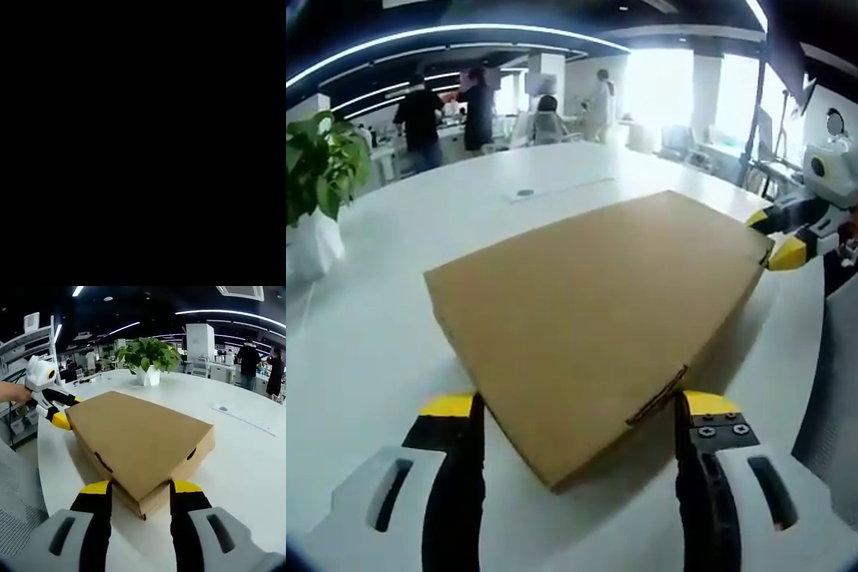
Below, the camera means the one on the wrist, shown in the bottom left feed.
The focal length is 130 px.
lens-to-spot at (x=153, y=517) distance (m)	0.149
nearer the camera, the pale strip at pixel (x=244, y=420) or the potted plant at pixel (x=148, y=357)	pale strip
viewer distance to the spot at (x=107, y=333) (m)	4.885
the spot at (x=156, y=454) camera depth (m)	0.133
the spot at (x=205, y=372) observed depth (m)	2.639
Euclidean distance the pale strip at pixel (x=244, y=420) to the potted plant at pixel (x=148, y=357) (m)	0.531
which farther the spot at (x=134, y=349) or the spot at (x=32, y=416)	spot at (x=32, y=416)
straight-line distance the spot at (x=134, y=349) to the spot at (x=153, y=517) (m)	0.645
